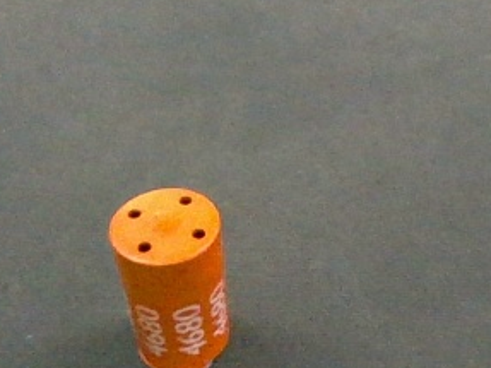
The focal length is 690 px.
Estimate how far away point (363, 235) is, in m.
0.40
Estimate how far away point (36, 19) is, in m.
0.56
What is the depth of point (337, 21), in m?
0.60
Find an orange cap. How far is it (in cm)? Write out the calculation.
Location: (165, 231)
Edges: (123, 286), (224, 278)
Size in pixels = √((224 - 123)² + (286 - 278)²) = 101 px
Physical size ≈ 4.1 cm
Depth = focal length × physical size / size in pixels = 690 × 4.1 / 101 = 28.0 cm
